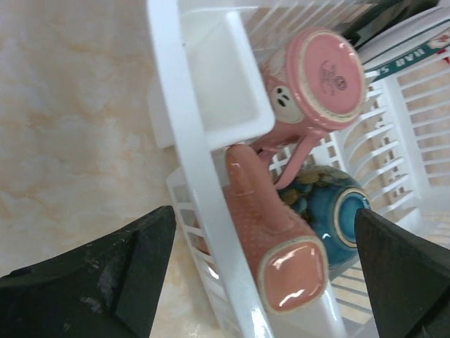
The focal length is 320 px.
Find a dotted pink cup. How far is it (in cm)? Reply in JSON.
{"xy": [312, 72], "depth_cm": 24.5}
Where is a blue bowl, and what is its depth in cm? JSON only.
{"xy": [324, 195], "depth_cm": 31.3}
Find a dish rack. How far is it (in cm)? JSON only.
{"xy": [426, 150], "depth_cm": 47.4}
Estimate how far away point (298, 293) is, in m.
0.20
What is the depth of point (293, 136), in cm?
27.6
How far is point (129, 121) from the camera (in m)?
0.29
